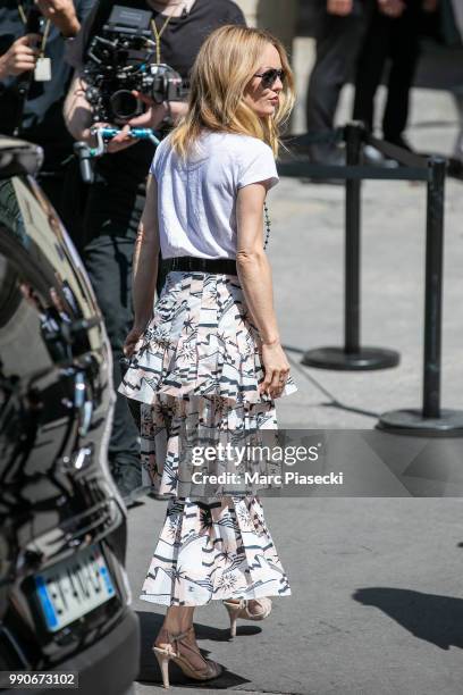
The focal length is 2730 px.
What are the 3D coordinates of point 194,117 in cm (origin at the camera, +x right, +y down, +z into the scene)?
(-11, -66, 778)

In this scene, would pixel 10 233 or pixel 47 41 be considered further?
pixel 47 41

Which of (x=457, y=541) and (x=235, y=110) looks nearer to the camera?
(x=235, y=110)

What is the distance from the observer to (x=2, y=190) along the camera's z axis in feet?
19.1

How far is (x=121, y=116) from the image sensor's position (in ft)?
32.8

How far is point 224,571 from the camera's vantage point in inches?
305

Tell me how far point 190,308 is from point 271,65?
73cm

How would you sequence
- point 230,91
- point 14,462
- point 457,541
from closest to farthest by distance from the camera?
point 14,462
point 230,91
point 457,541

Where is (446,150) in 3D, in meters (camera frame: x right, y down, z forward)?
(1.86, -1.71, 23.62)

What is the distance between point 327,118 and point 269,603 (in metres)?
12.9

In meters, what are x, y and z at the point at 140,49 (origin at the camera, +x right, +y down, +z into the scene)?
(-0.33, -1.09, 9.94)

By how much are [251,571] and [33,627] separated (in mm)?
2325

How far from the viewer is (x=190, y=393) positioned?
25.3ft

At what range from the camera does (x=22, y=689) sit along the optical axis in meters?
5.35

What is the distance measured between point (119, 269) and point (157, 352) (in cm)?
249

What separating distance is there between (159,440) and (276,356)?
1.60 ft

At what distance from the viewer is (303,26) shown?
27.2 m

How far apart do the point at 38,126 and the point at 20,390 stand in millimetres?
5662

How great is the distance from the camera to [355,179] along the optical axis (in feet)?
44.3

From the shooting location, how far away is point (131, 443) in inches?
419

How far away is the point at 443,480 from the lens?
10835 millimetres

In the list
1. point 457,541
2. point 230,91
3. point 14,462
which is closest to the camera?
point 14,462

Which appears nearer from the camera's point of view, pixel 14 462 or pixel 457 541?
pixel 14 462
